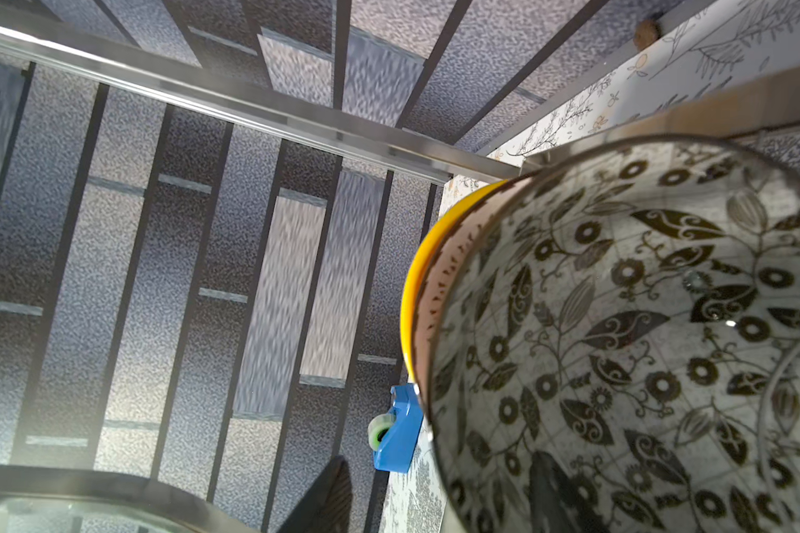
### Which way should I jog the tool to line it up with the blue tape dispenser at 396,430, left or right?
left

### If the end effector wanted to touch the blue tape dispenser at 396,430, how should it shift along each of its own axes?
left: 5.9 cm, down: 32.8 cm, forward: 29.7 cm

